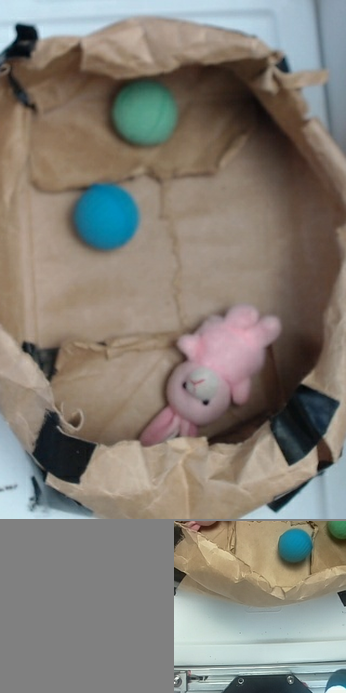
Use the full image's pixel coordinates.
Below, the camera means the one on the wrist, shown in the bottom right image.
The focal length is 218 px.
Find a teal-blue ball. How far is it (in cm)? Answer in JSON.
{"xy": [295, 545], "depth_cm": 26.4}
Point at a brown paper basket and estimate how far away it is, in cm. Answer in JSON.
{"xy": [254, 581], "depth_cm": 15.8}
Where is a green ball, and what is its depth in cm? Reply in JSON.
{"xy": [345, 521], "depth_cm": 25.6}
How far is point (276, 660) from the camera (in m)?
0.279
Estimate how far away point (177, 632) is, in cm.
28.3
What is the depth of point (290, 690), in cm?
25.4
